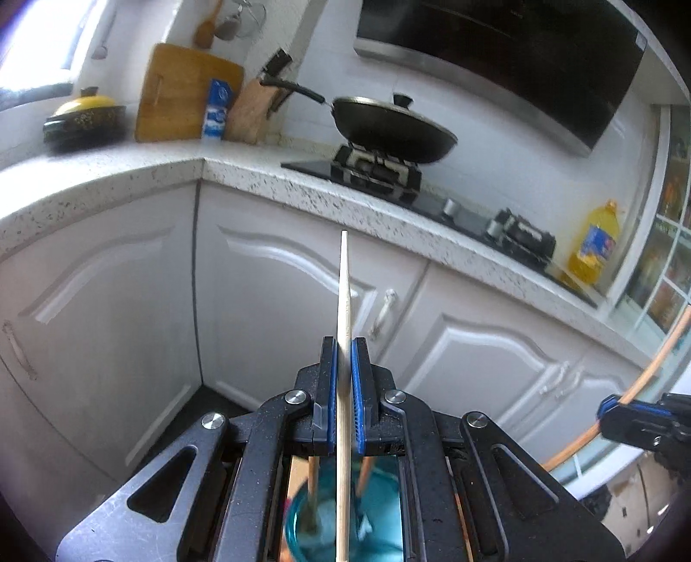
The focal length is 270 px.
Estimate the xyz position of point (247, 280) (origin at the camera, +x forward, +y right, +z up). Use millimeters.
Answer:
(510, -188, 4)

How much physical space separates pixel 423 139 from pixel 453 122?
40.2 cm

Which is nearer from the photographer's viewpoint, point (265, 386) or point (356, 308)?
point (356, 308)

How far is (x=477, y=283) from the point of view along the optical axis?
0.395 m

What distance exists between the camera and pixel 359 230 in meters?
0.405

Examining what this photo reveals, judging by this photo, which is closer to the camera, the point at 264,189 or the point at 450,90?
the point at 264,189

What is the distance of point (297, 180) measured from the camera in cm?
38.5

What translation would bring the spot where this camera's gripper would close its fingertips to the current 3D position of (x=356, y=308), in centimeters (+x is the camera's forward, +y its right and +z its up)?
(34.6, 2.6, -1.2)

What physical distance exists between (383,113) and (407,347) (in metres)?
0.464

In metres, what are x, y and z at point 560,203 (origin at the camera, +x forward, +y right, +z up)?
(0.720, 0.828, 0.301)

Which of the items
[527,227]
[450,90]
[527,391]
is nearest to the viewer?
[527,391]

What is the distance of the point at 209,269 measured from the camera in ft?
1.731

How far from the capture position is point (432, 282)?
0.419 metres

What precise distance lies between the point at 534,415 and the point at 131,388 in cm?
97.0

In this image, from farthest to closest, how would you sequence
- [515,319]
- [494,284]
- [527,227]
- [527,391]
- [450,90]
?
[450,90] > [527,227] > [527,391] > [515,319] > [494,284]

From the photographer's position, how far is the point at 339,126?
0.548 meters

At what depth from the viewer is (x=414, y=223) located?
1.203ft

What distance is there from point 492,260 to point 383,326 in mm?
223

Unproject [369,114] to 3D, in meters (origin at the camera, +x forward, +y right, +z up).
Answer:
(0.465, 0.057, 0.344)

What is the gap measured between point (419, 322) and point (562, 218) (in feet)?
2.716

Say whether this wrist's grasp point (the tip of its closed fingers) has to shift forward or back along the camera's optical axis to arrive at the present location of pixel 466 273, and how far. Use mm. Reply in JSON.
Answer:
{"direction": "forward", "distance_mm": 243}

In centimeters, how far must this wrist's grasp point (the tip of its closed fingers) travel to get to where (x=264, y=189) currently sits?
34.3

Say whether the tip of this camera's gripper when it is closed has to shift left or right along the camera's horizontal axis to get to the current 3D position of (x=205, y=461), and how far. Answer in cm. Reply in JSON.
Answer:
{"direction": "left", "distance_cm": 3.3}

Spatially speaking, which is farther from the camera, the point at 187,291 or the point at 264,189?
the point at 187,291

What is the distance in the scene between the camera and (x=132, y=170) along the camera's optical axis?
0.256 meters

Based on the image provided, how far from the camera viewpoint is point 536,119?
593 millimetres

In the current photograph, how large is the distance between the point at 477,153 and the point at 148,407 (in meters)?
1.250
